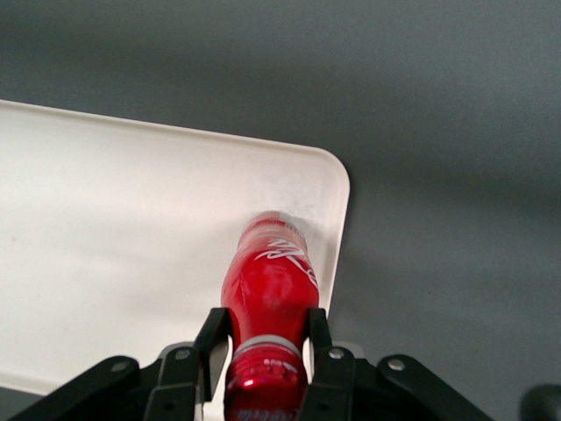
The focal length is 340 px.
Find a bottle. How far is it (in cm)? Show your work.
Location: (267, 294)
Endpoints: (230, 316), (307, 316)
Size in pixels = 307 − 230 = 77 px
True size ≈ 3.2 cm
Depth = focal length × true size ÷ size in pixels = 340 × 3.2 ÷ 77 = 14.1 cm
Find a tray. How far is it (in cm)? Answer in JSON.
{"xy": [115, 228], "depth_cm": 31.6}
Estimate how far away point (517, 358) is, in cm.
30.0
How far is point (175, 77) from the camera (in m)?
0.310
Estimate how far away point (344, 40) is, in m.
0.301
